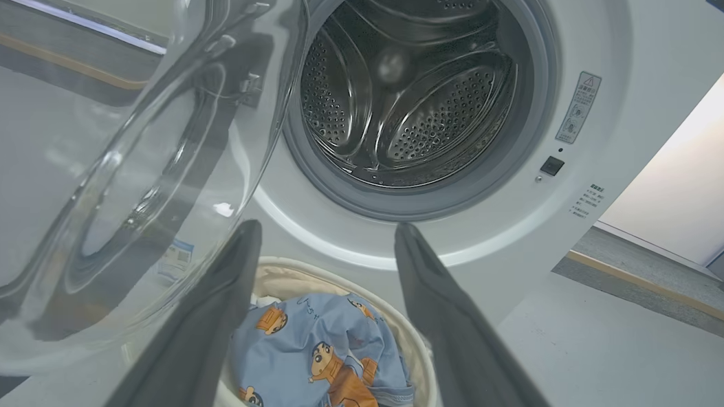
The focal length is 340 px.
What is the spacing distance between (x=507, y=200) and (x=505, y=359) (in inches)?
17.77

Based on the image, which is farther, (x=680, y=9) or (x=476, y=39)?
(x=476, y=39)

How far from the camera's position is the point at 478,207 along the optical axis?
0.494 meters

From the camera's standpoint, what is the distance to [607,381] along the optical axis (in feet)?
3.080

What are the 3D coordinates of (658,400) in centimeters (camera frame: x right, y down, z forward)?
(81.0, 53.9, 95.9)

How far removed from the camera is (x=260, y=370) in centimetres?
38.3

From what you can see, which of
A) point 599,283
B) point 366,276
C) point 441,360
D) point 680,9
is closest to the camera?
point 441,360

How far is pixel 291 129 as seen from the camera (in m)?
0.437

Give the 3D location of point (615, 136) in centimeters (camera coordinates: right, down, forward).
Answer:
(29.8, -7.9, 41.4)

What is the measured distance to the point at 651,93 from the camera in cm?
38.8

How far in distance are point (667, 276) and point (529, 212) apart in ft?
4.938

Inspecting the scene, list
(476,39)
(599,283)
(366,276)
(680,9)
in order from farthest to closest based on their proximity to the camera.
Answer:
(599,283) > (476,39) > (366,276) > (680,9)

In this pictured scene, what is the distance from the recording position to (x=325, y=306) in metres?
0.456

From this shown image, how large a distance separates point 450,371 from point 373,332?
411 millimetres

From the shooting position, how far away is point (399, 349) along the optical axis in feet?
1.630

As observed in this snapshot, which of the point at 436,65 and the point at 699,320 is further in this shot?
the point at 699,320

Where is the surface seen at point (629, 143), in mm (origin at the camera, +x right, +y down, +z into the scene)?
(318, -72, 419)

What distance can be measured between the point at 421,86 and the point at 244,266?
730 millimetres

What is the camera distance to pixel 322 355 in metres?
0.405

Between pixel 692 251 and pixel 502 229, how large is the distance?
1.786 metres

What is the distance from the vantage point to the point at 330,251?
52.4cm

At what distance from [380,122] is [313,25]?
44.0 cm

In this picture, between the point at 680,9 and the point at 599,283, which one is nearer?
the point at 680,9
